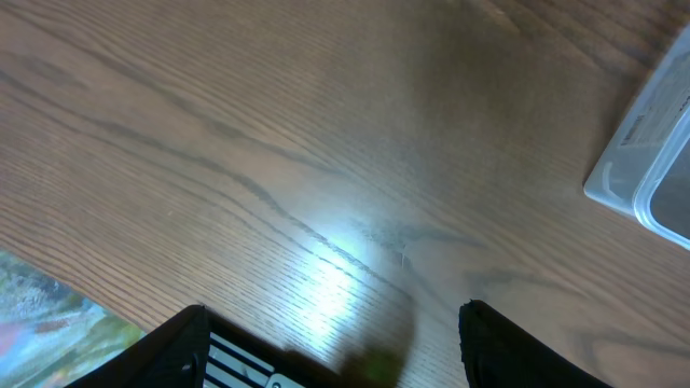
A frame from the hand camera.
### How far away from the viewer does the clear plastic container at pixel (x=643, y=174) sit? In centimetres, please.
22.2

